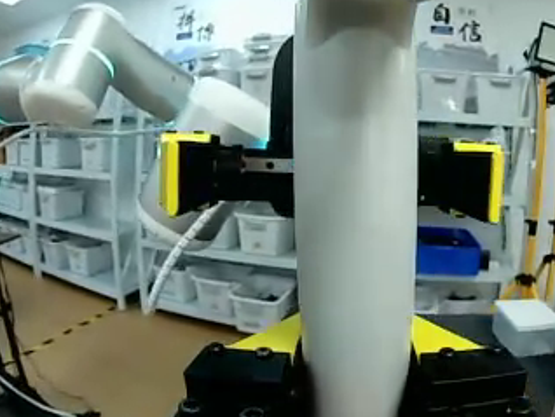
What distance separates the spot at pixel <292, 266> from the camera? Somewhere near 2050 mm.
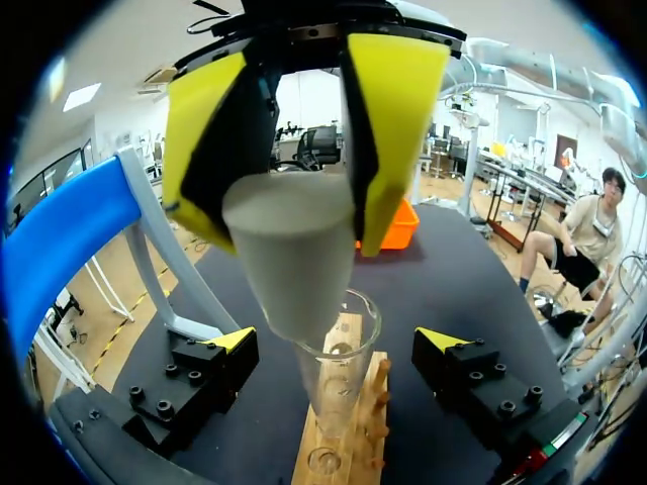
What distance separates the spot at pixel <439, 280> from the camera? Somewhere near 353 mm.
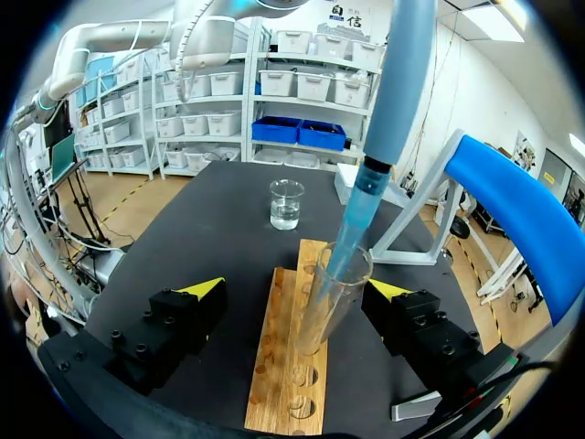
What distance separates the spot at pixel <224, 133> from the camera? Somewhere near 1692 mm.
